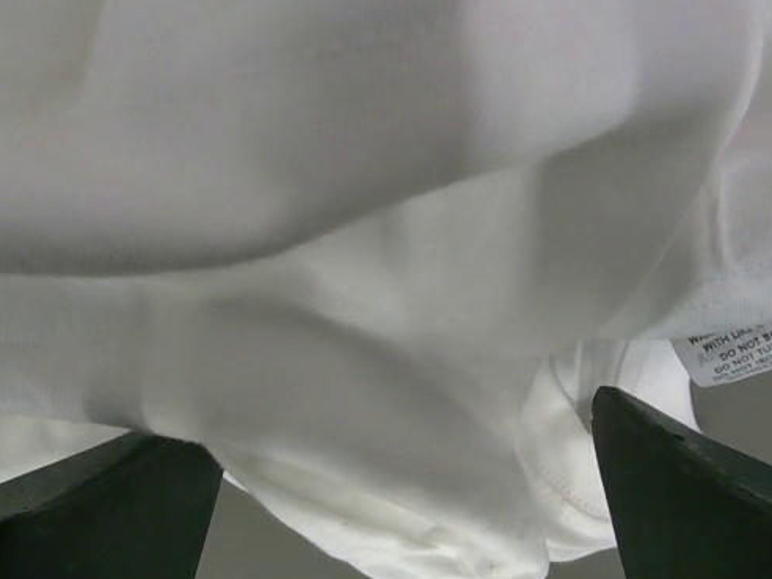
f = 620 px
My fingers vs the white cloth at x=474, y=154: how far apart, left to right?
0.5 in to the right
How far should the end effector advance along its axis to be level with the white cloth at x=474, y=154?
Roughly 0.9 in
